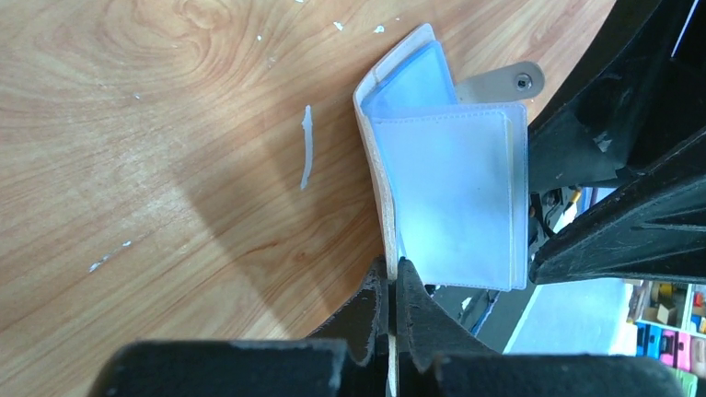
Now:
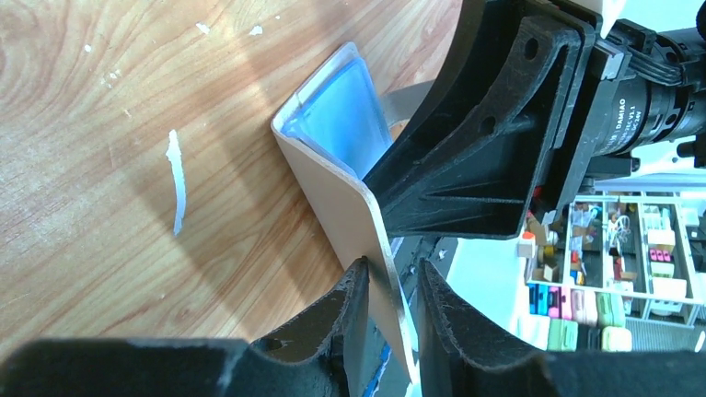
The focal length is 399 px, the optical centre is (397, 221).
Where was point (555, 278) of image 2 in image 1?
[672, 321]
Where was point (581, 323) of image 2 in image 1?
[702, 378]
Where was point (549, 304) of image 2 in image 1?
[661, 349]
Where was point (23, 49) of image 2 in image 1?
[221, 37]
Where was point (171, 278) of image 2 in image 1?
[295, 224]
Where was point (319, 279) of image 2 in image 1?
hidden
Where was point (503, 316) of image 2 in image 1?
[599, 342]
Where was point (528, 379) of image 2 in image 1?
on the gripper
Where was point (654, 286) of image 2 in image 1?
out of view
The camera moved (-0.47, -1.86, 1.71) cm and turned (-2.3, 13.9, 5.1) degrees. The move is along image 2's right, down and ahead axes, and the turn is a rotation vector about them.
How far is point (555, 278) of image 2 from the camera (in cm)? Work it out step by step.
Match in image 1: (672, 321)
Lens distortion: small
Corrected for the turn = (672, 321) rotated by (2.3, -13.9, -5.1) degrees = (552, 275)
Parallax in x = 552 - 555 = -3 px, too small to triangulate
Depth by eye ≈ 451.9 cm
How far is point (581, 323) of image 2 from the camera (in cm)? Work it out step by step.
Match in image 1: (702, 378)
Lens distortion: small
Corrected for the turn = (702, 378) rotated by (2.3, -13.9, -5.1) degrees = (578, 320)
Parallax in x = 578 - 581 = -3 px, too small to triangulate
Depth by eye ≈ 393.8 cm
